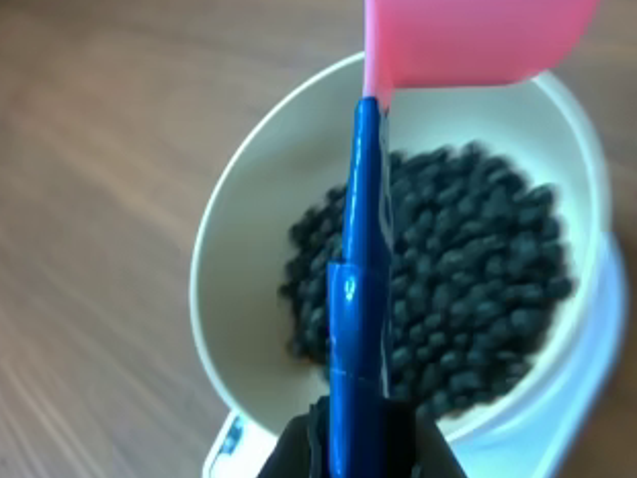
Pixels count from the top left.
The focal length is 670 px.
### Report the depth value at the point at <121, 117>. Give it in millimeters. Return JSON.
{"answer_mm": 550}

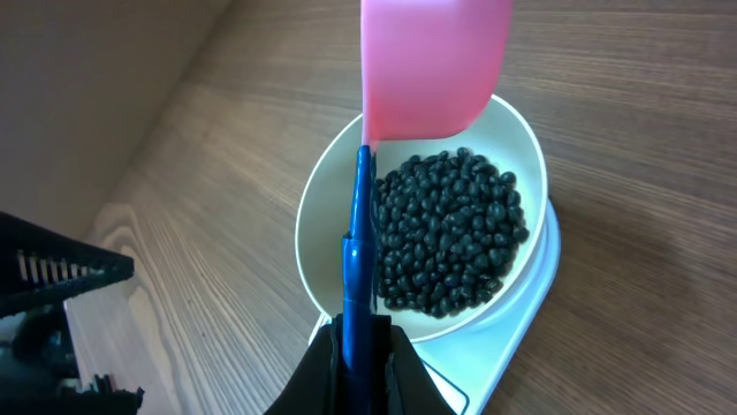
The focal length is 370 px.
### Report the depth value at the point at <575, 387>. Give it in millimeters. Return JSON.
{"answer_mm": 229}

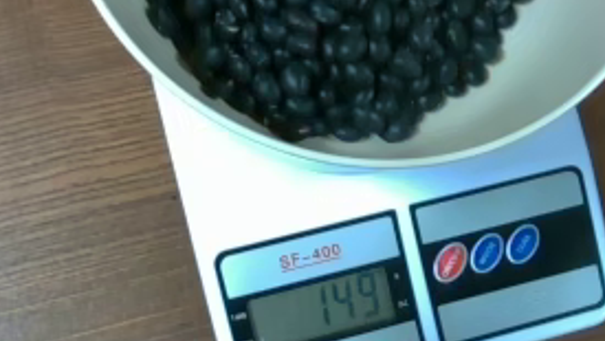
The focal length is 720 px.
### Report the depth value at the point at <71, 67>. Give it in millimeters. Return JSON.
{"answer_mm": 289}

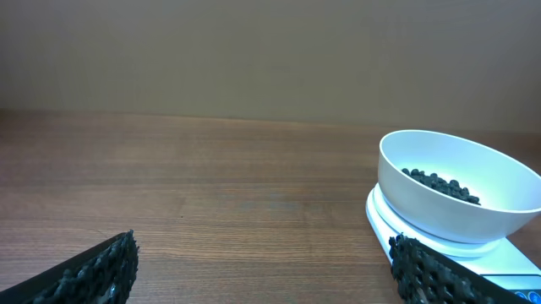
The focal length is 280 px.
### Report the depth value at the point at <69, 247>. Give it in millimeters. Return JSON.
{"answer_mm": 289}

